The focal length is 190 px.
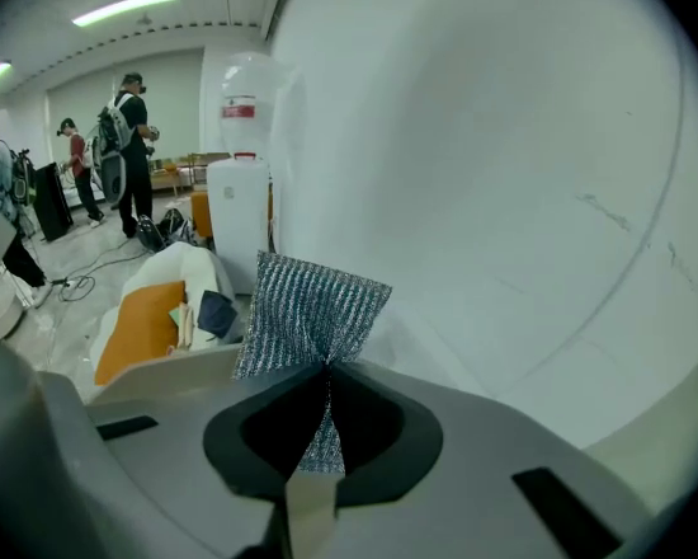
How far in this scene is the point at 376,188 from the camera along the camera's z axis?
0.952ft

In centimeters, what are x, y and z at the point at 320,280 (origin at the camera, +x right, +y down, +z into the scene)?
(-1.9, 0.0, 12.9)

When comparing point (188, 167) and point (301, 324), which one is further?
point (188, 167)

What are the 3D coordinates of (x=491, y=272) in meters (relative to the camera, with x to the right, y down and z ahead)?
(0.132, -0.005, 0.158)

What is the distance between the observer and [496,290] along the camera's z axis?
15.5cm

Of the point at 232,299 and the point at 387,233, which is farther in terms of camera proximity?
the point at 232,299

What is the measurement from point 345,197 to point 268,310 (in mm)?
327

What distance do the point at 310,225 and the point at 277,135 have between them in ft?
2.034

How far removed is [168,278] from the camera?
74.4cm

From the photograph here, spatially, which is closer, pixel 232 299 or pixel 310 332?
pixel 310 332

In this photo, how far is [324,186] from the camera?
0.475 meters

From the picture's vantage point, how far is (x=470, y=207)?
16.6 centimetres

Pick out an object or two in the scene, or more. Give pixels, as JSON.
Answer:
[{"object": "water dispenser", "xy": [240, 191]}]

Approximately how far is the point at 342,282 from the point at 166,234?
178.3cm

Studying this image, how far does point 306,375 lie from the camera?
0.310 ft

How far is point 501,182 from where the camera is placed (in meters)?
0.133

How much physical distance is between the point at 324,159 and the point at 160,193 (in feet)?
11.881

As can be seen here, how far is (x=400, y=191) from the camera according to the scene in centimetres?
24.5
